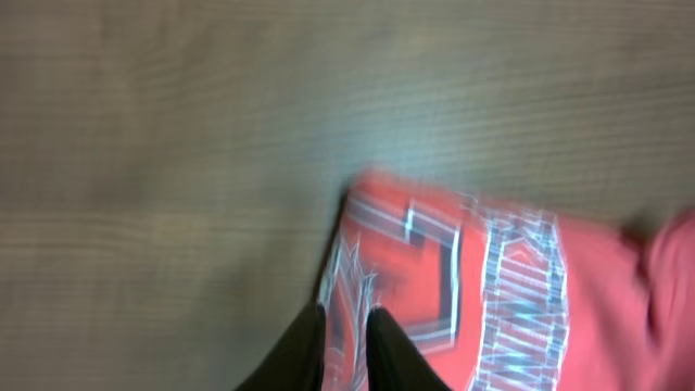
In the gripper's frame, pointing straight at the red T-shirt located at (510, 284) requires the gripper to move down.
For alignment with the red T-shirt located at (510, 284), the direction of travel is right.
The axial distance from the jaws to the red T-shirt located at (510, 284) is 104 mm.
